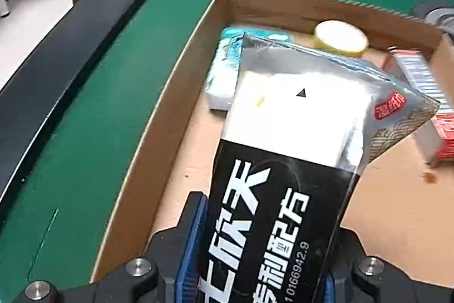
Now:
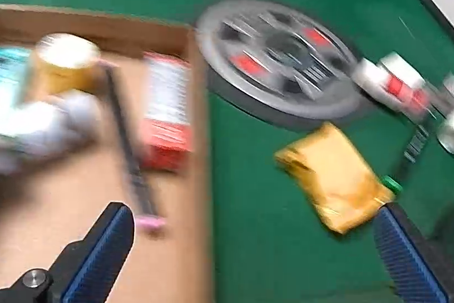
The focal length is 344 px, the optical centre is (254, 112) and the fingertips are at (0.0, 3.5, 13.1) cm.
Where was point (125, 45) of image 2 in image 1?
[373, 36]
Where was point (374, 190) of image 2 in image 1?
out of view
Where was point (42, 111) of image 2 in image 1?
[360, 90]
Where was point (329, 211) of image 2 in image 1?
out of view
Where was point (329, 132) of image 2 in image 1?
out of view
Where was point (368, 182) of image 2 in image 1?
out of view
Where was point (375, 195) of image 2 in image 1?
out of view
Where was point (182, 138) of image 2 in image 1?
out of view
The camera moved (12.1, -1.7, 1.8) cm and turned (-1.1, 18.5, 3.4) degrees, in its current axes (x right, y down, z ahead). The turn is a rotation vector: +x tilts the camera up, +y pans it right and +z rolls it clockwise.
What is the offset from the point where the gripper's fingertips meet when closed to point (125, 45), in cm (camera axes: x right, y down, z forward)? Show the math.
Same point in image 1: (373, 36)
Lens distortion: too large to triangulate
Depth by eye ≈ 29.0 cm
Right of the camera ≈ -11.7 cm
Down from the camera ≈ -6.0 cm
Offset = (right, down, depth) - fingertips = (-11.7, -6.0, 29.0) - (0.0, 3.5, 13.1) = (-11.7, -9.5, 15.9) cm
Between the fingers? no
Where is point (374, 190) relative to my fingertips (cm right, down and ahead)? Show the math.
Same point in image 1: out of view, so can't triangulate
Depth by eye ≈ 25.3 cm
Right of the camera ≈ 9.4 cm
Down from the camera ≈ 6.1 cm
Offset = (right, down, depth) - fingertips = (9.4, 6.1, 25.3) - (0.0, 3.5, 13.1) = (9.4, 2.6, 12.2) cm
Between the fingers? no
